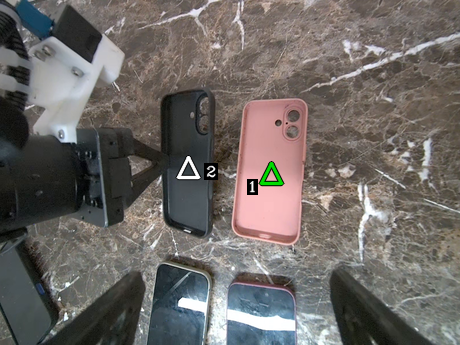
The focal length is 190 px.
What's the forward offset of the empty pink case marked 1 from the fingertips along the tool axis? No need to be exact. 0.13m.
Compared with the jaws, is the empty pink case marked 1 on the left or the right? Right.
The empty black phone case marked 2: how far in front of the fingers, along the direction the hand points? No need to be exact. 0.14m.
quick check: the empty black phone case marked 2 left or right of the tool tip Left.
